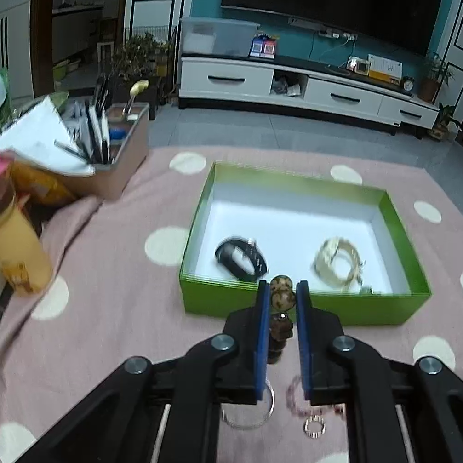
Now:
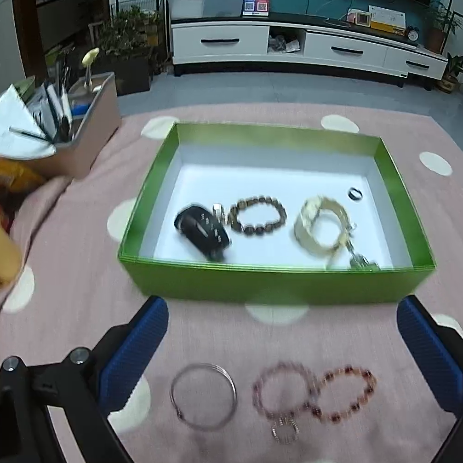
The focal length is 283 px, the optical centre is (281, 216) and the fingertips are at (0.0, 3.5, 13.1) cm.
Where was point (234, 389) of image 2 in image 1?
[272, 393]
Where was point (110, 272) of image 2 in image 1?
[149, 289]
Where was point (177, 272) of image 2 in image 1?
[225, 292]
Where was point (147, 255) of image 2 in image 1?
[201, 276]
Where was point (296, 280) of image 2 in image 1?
[320, 302]
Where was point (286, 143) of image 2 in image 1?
[304, 190]
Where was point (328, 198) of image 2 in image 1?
[343, 239]
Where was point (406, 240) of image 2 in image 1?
[406, 273]
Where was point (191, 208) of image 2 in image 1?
[232, 239]
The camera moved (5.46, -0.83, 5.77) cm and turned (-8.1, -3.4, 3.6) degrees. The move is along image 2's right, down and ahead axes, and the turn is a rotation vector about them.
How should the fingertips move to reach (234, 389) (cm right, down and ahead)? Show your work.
In image 1: (272, 393)
Lens distortion: too large to triangulate
Depth ≈ 20.7 cm
Right of the camera ≈ -4.0 cm
Down from the camera ≈ 14.9 cm
From the fingertips = (right, down, depth) - fingertips = (-4.0, 14.9, 20.7) - (0.0, 3.5, 13.1) = (-4.0, 11.4, 7.6) cm
Between the fingers? no
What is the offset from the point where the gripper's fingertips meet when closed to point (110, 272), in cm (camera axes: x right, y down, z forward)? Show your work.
In image 1: (149, 289)
Lens distortion: too large to triangulate
Depth ≈ 26.3 cm
Right of the camera ≈ -18.7 cm
Down from the camera ≈ 6.1 cm
From the fingertips = (right, down, depth) - fingertips = (-18.7, 6.1, 26.3) - (0.0, 3.5, 13.1) = (-18.7, 2.6, 13.2) cm
Between the fingers? no
